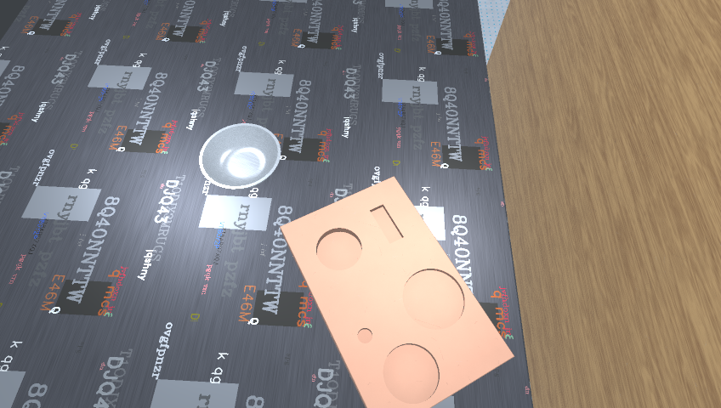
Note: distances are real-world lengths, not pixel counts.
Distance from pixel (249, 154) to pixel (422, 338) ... 10.2 in
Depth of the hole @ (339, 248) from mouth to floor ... 0.3 in
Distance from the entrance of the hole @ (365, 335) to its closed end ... 0.2 in
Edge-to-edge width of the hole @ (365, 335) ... 0.5 in
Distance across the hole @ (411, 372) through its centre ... 1.8 in
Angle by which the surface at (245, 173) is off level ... 0°
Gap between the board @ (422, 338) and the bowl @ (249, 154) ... 2.0 in
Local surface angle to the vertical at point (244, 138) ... 46°
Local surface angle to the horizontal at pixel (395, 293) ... 0°
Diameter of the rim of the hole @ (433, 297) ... 2.1 in
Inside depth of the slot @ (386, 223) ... 0.2 in
